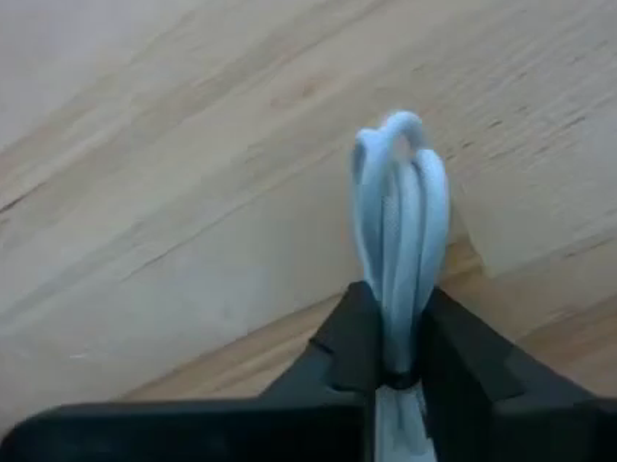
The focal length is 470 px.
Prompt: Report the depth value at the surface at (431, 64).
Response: The camera is 89 millimetres from the surface at (431, 64).

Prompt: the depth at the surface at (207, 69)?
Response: 105 millimetres from the camera.

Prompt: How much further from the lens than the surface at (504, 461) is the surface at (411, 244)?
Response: Around 27 millimetres, I think.

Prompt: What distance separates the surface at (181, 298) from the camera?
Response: Roughly 116 millimetres.

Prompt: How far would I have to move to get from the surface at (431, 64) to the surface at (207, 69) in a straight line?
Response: Estimated: 48 millimetres.

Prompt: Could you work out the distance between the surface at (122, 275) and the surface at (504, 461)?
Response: Straight line: 96 millimetres.

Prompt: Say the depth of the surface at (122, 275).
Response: 121 millimetres or so.

